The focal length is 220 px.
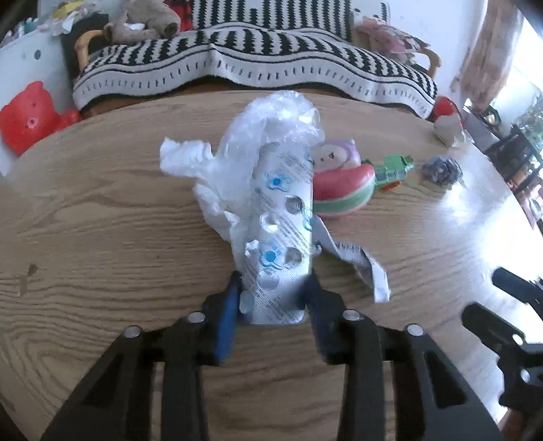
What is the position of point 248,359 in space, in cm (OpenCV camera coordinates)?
(-1.3, 7.9, 10.4)

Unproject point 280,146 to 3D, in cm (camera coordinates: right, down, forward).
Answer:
(0.6, -4.6, 13.0)

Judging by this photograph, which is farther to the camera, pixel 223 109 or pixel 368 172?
pixel 223 109

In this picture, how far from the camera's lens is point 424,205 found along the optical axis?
0.627ft

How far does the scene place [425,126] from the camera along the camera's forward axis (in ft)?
1.099

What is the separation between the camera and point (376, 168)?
165 millimetres

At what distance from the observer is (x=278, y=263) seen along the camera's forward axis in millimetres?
110

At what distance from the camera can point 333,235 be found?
0.516 feet

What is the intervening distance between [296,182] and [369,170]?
0.193 feet

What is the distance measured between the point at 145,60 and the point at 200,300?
0.831 m

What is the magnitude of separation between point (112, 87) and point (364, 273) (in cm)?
94.4

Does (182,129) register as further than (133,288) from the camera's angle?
Yes

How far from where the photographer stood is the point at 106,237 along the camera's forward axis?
0.135m

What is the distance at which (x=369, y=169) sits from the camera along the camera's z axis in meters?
0.141

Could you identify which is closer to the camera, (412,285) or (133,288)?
(133,288)

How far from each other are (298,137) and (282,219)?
6.3 cm

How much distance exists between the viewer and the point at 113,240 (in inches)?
5.29
